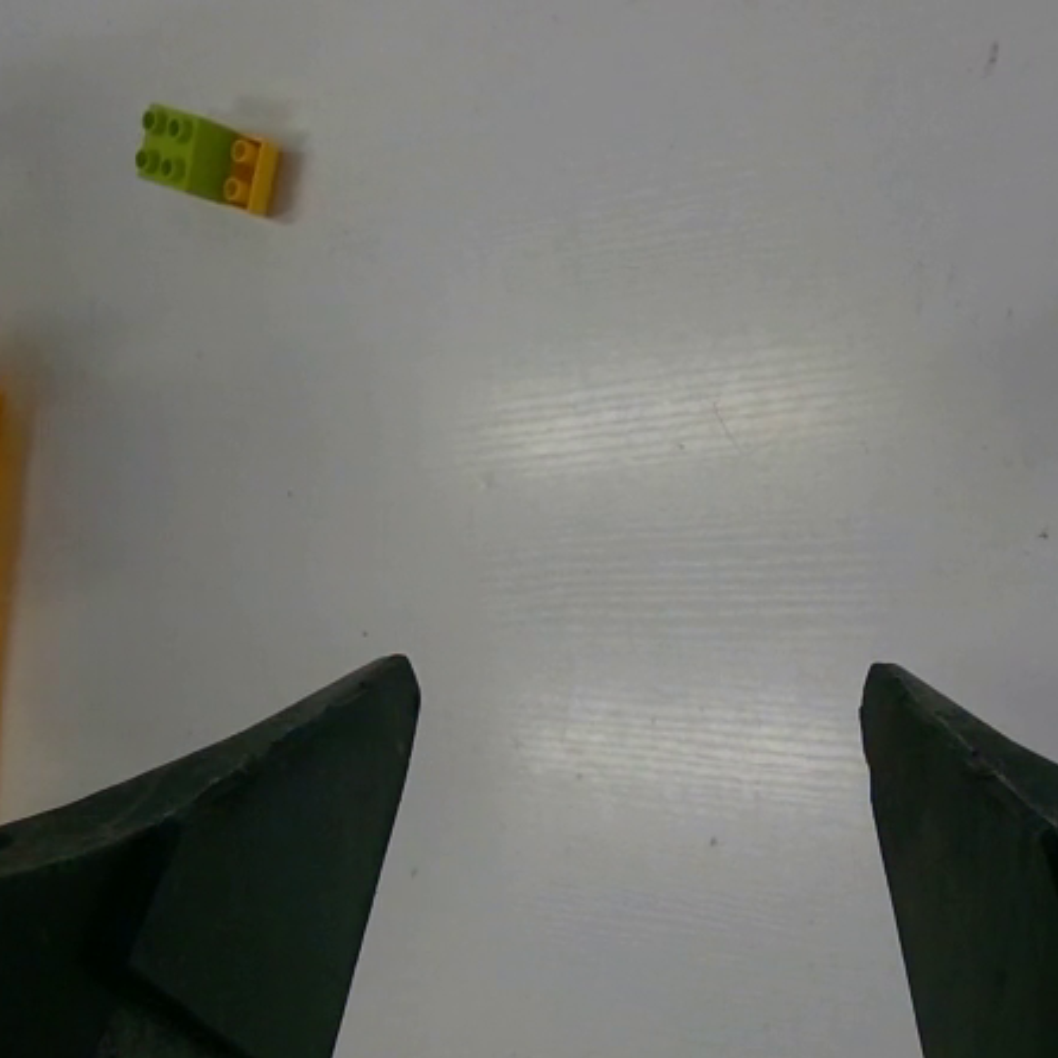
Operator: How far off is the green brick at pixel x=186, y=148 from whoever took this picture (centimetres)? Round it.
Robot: 39 centimetres or so.
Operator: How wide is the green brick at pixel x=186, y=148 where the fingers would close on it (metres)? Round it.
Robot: Approximately 0.04 metres.
